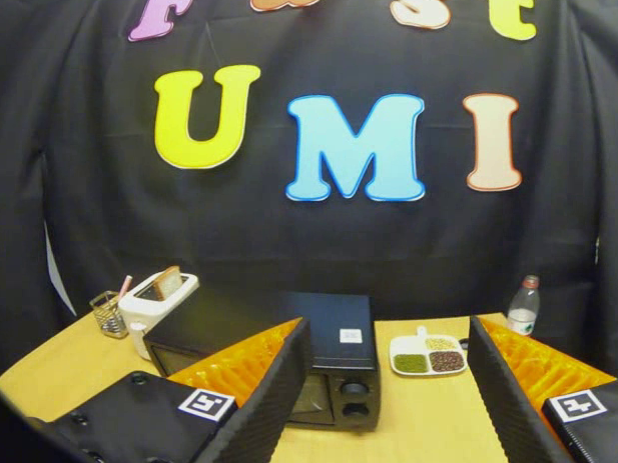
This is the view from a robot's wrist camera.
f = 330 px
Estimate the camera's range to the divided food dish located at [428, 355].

About 24.2in from the camera.

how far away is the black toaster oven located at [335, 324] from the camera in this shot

Depth: 19.2in.

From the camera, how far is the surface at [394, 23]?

I'd estimate 30.9in.

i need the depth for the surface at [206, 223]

The surface at [206, 223] sits about 36.4in away.

